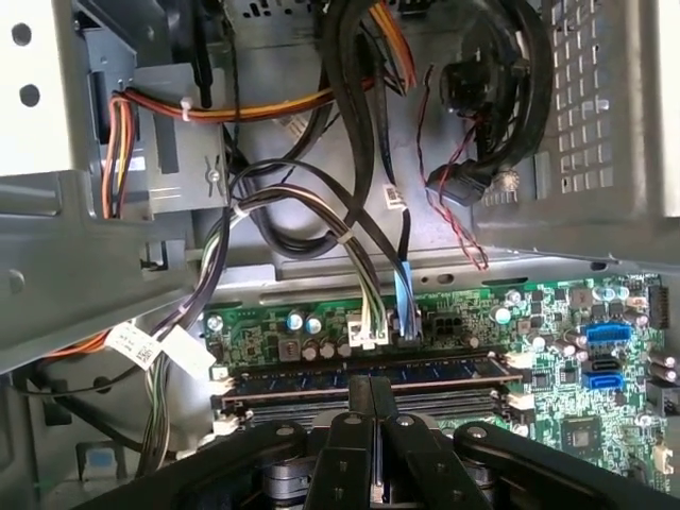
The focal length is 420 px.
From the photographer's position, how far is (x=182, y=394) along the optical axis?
0.236m

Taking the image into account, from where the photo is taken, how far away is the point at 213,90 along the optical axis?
0.566 ft

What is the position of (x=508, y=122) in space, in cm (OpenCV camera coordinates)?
(6.4, -5.2, 15.9)

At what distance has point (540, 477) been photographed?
0.091 meters

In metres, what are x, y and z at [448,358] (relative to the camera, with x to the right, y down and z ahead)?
(0.055, 0.050, 0.213)

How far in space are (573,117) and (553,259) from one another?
0.125 meters

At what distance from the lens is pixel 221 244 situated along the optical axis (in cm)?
18.0

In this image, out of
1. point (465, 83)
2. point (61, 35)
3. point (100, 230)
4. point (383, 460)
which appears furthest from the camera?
point (465, 83)

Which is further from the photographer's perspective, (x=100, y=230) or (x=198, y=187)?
(x=198, y=187)

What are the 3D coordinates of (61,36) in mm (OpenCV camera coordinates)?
(-48, -38, 71)

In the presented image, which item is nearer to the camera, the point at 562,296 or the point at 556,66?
the point at 556,66

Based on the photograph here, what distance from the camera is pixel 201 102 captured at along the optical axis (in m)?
0.171

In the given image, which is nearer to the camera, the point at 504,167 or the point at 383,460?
the point at 383,460

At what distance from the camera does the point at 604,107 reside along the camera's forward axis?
10.9 centimetres

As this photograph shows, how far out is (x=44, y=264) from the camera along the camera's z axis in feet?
0.359

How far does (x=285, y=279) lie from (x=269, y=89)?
104 mm

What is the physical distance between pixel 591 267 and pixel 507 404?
89mm

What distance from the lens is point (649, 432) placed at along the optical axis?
0.739 feet

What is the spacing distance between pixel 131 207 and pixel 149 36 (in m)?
0.086

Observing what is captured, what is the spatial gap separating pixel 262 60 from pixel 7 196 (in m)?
0.162

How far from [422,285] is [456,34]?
137mm

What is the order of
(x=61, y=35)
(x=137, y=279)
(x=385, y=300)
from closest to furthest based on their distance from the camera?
1. (x=61, y=35)
2. (x=137, y=279)
3. (x=385, y=300)

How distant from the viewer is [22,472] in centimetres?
23.3
